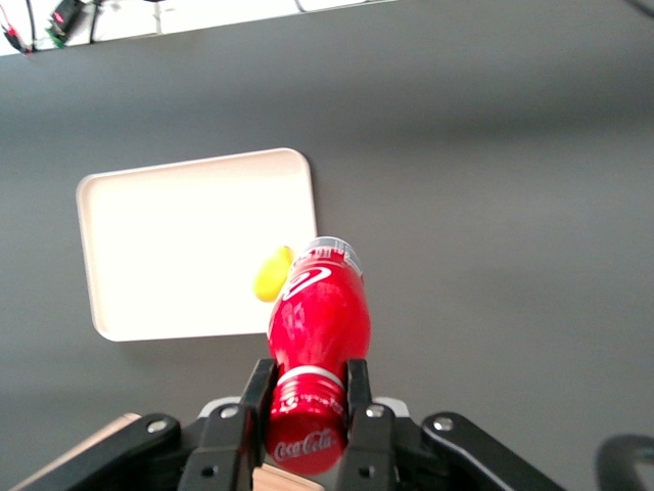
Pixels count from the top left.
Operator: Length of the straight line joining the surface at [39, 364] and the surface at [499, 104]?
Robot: 0.81 meters
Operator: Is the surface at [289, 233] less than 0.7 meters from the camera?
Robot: yes
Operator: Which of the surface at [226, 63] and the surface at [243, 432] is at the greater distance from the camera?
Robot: the surface at [226, 63]
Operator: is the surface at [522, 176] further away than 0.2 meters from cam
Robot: yes
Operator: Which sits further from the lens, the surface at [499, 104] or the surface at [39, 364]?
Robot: the surface at [39, 364]
